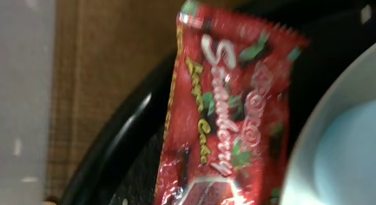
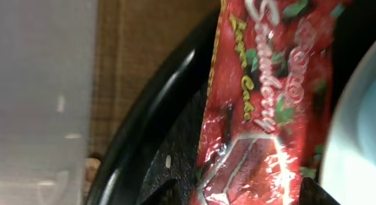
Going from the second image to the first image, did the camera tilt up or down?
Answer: up
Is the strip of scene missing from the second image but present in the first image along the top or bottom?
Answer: top
